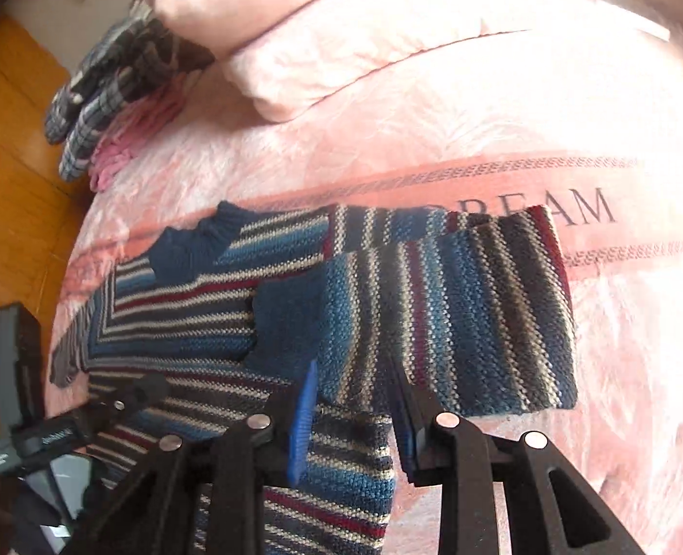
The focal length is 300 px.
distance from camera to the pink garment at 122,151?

About 65.5cm

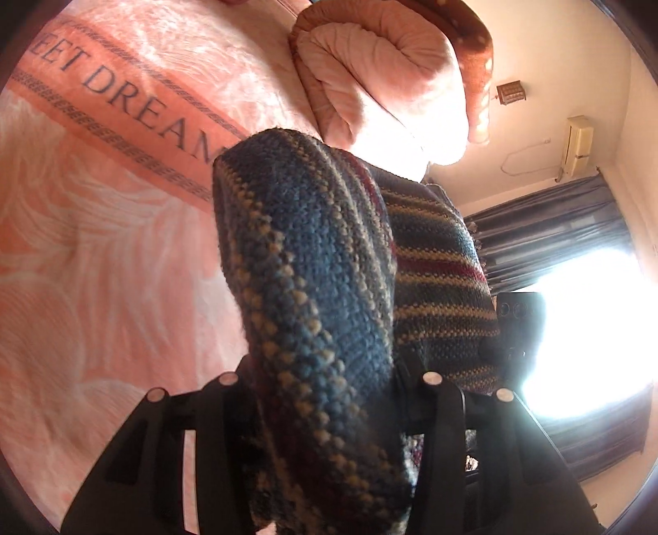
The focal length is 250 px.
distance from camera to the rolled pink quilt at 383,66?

About 34.7cm

